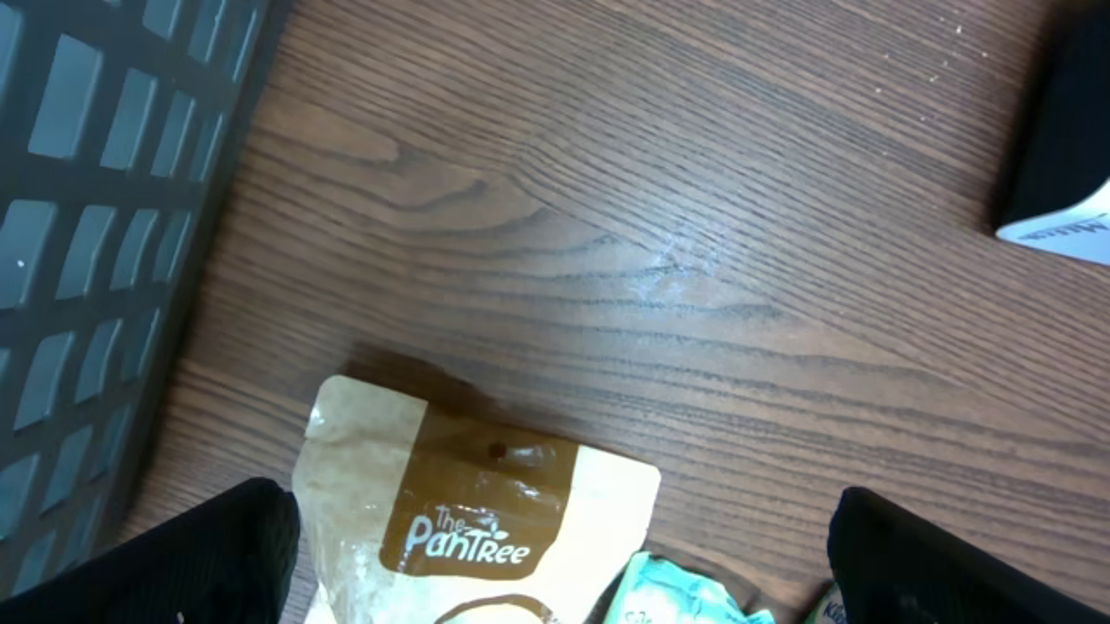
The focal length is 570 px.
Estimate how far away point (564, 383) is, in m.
0.26
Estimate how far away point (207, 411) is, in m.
0.25
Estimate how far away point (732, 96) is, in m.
0.25
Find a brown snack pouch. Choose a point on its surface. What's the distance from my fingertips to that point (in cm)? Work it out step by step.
Where the fingertips would meet: at (551, 512), depth ≈ 9.5 cm
Brown snack pouch: at (476, 519), depth ≈ 22.7 cm
Ahead = object depth - fingertip depth = 22.7 - 9.5 = 13.2 cm
Right of the fingertips ≈ -3.2 cm
Down from the fingertips ≈ 5.0 cm
Distance = √(ahead² + right² + down²) = √(13.2² + (-3.2)² + 5.0²) = 14.5 cm
